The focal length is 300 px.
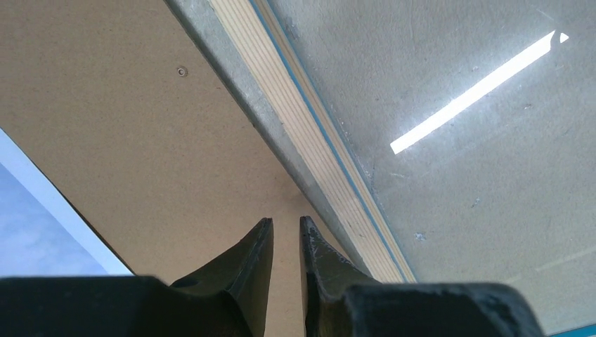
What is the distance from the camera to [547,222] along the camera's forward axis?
0.174m

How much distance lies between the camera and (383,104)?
0.150 metres

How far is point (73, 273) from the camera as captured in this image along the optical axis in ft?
0.676

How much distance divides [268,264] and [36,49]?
0.502 feet

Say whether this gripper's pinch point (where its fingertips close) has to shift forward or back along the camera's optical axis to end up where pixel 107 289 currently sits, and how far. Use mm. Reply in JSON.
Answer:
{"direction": "back", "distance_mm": 116}

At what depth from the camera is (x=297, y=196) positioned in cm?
17.4

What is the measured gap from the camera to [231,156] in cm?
16.4

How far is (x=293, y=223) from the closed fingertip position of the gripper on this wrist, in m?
0.033

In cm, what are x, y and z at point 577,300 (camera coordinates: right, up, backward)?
(18.1, -8.5, -19.7)

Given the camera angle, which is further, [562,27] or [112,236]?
[112,236]

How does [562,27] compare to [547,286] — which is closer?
[562,27]

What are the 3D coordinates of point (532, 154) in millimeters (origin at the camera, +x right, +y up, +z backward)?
(121, 9, -157)

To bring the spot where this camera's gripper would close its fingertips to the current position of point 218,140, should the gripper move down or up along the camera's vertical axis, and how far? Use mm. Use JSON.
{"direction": "up", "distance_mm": 42}

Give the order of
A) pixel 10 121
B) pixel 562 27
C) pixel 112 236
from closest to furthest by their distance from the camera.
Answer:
1. pixel 562 27
2. pixel 10 121
3. pixel 112 236

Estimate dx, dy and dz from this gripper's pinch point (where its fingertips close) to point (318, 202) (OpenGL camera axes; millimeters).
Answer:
(17, 7, -27)

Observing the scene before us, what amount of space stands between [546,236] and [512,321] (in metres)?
0.194

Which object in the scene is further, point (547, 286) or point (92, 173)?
point (547, 286)

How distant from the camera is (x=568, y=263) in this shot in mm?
185

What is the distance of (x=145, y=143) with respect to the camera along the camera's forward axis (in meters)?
0.164

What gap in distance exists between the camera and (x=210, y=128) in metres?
0.158

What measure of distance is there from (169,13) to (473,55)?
14.1 centimetres

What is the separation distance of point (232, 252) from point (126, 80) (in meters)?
0.111

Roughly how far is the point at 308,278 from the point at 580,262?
8.02 inches

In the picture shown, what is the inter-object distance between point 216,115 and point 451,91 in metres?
0.117

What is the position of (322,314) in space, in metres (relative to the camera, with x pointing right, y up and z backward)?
(0.003, -0.022, -0.046)

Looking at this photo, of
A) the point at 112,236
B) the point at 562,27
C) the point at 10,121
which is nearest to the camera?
the point at 562,27

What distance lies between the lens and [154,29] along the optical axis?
0.139m
